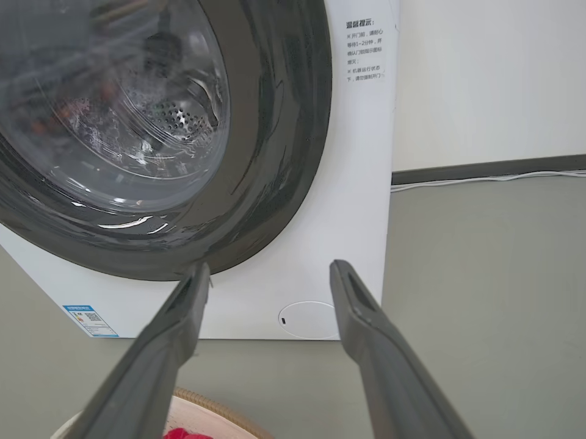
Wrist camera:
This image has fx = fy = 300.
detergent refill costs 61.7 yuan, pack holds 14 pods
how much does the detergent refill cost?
61.7 yuan
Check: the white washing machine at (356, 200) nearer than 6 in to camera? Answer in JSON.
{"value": false}
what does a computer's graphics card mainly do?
it renders the images that get shown on the screen.
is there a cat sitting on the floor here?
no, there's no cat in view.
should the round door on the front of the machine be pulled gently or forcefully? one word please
gently
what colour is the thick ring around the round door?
the ring is dark grey.
